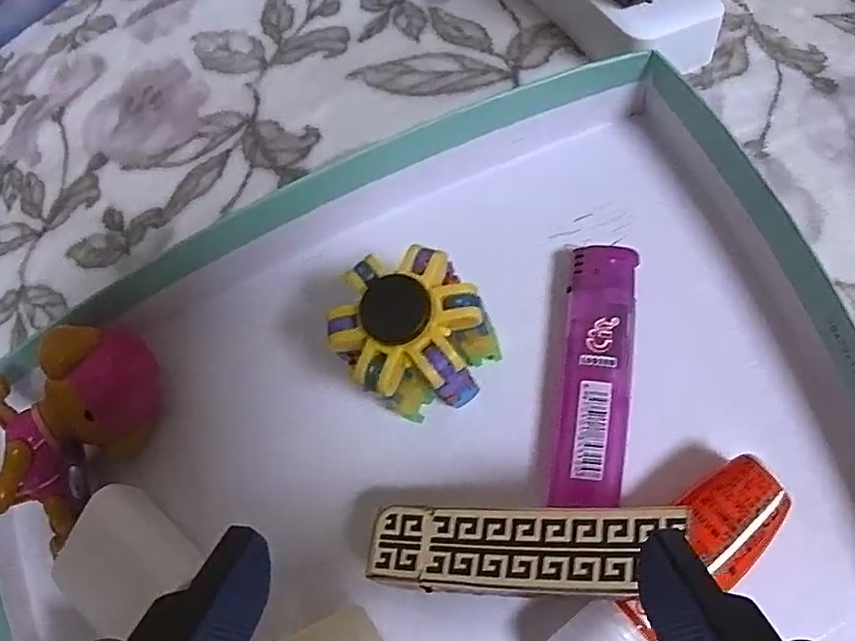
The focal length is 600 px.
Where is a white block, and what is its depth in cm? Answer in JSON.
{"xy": [127, 545], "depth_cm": 15.0}
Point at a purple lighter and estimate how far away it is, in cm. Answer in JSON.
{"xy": [594, 370], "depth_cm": 15.9}
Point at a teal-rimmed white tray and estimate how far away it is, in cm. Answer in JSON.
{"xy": [740, 369], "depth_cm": 16.3}
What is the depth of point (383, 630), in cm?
15.9
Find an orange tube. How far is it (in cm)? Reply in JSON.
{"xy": [735, 516], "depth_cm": 13.4}
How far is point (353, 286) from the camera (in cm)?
14.4
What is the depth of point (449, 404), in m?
0.173
